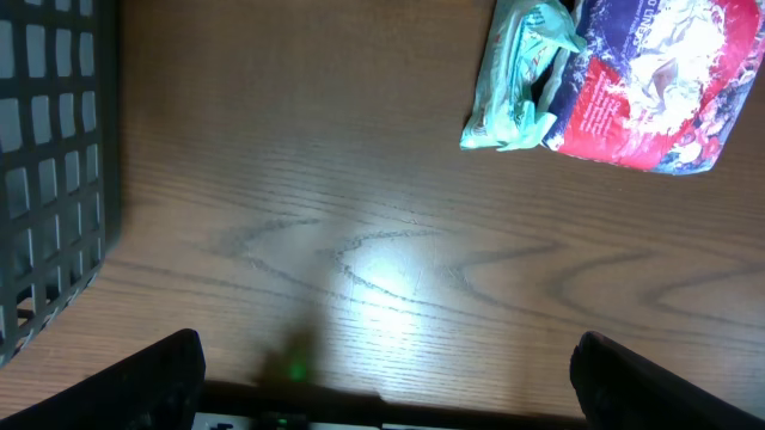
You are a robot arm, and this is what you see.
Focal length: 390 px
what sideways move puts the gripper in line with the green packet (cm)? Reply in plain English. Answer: Roughly 9.4 cm right for the green packet.
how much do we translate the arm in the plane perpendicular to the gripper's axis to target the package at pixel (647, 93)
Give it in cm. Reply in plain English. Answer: Shift it 17.1 cm right and 3.4 cm up.
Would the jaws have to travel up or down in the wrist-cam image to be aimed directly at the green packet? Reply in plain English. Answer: I'd say up.
